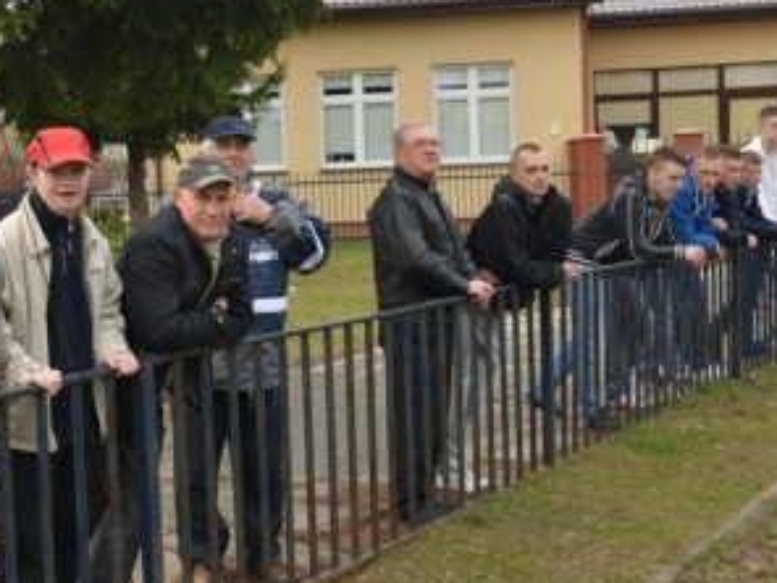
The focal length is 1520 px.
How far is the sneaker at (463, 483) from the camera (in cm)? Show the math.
Opposite edges: (437, 476), (491, 485)
Physical span parallel to the image plane ≈ 25.9 cm
Span in pixels = √((491 − 437)² + (485 − 476)²) = 55 px
Depth = focal length × physical span ÷ span in pixels = 1520 × 25.9 ÷ 55 = 715.8 cm
